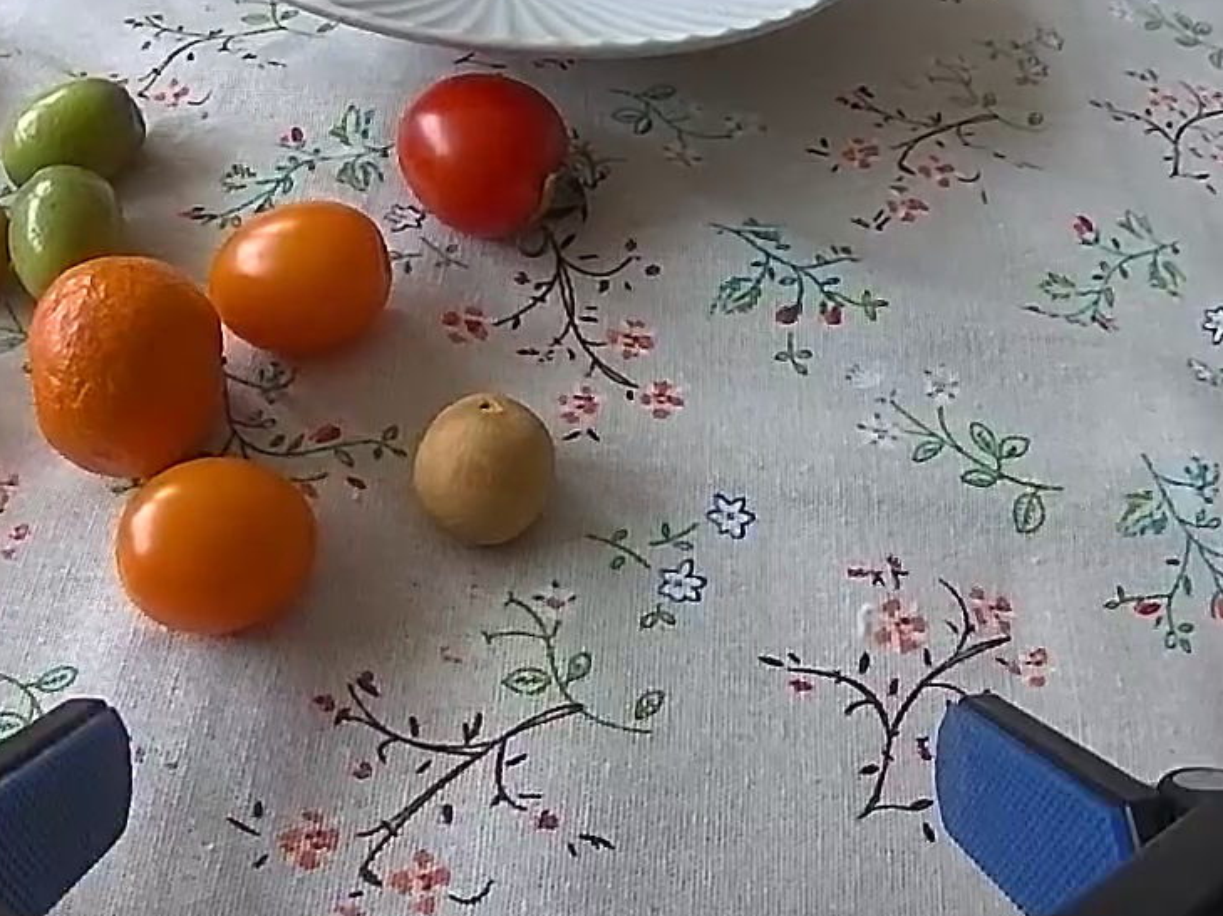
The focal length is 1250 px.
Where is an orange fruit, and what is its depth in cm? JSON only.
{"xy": [128, 349], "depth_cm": 21.0}
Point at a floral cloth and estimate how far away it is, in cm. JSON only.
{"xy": [1114, 327], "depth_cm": 27.2}
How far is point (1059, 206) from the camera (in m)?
0.293
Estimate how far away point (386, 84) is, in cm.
30.2
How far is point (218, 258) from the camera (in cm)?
24.7
